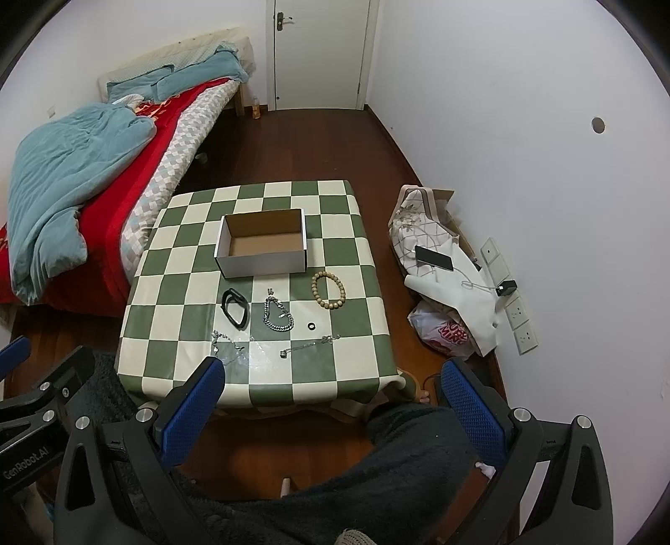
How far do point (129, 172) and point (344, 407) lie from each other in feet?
3.311

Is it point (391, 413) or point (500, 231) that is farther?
point (500, 231)

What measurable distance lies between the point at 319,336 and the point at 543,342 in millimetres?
695

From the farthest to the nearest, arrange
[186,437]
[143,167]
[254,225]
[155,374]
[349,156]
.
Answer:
[349,156]
[143,167]
[254,225]
[155,374]
[186,437]

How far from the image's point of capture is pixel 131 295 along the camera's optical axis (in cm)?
46.2

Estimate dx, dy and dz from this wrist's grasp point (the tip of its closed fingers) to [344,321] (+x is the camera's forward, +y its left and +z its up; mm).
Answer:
(350, -19, -32)

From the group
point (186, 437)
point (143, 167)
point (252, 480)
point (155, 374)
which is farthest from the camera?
point (143, 167)

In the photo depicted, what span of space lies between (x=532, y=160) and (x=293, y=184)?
75.4cm

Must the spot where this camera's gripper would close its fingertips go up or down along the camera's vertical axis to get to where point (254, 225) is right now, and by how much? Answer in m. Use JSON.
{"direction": "up", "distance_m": 0.169}

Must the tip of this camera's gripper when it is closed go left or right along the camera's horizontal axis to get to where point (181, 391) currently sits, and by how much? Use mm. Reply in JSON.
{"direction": "left", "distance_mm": 56}

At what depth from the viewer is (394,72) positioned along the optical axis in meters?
1.356

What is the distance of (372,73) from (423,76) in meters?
1.038

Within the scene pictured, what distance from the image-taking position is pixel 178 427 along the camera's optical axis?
63mm

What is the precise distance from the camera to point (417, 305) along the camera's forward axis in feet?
3.128

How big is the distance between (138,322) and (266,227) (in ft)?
1.181

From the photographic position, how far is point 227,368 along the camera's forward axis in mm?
410

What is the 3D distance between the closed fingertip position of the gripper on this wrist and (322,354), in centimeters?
32.4

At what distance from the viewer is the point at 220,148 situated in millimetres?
1589

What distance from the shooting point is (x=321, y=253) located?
560mm

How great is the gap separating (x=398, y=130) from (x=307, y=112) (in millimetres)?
1010

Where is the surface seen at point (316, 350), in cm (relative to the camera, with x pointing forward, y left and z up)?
(44.4, 2.9, -11.6)

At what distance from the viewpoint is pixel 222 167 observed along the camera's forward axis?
1.456m

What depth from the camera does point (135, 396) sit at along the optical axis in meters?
0.368

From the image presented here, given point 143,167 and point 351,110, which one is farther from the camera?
point 351,110

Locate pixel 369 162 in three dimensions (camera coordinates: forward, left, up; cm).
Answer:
(157.1, -24.3, 81.5)

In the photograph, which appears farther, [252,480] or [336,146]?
[336,146]

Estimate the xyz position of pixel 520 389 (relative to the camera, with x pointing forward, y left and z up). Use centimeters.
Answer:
(66.5, -64.8, -36.2)
